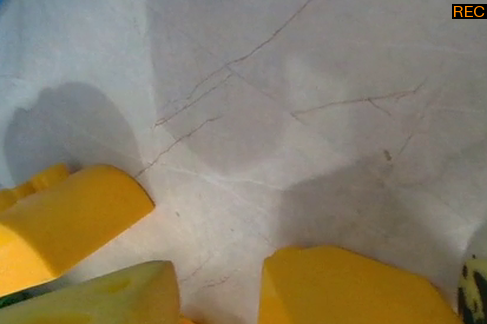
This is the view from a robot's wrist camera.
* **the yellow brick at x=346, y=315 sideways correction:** Right: 5 mm.
